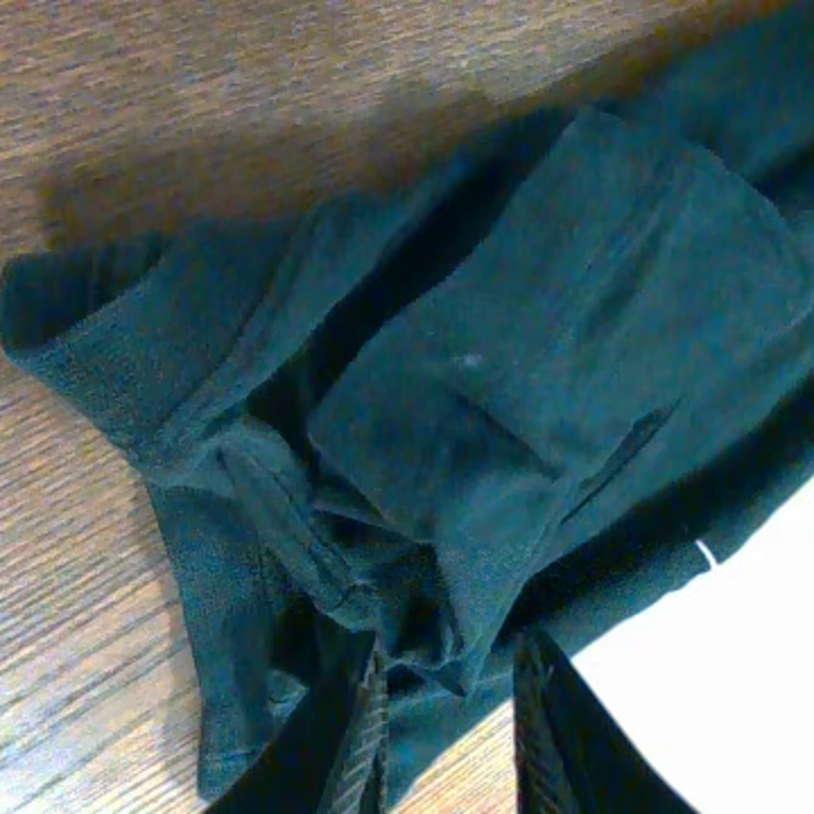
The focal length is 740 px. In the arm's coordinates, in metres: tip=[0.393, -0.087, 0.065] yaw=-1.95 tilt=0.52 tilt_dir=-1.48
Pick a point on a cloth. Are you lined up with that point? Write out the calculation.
Cloth: pixel (466, 394)
Spot straight below the gripper: (324, 525)
Error right in the picture ≈ 0.025 m
Error up in the picture ≈ 0.025 m
Picture right, in the arm's axes = (cos(yaw), sin(yaw)) = (cos(-1.95), sin(-1.95)) = (-0.370, -0.929)
Picture up, in the arm's axes = (-sin(yaw), cos(yaw)) = (0.929, -0.370)
Move = error right × picture right + error up × picture up = 0.025 × (-0.370, -0.929) + 0.025 × (0.929, -0.370) = (0.014, -0.032) m
Goal = tip + move = (0.393, -0.087) + (0.014, -0.032) = (0.407, -0.119) m
Length of the move = √(0.014² + (-0.032)²) = 0.035 m
Lined up (within 0.02 m)? 0.035 ≥ 0.02, so no
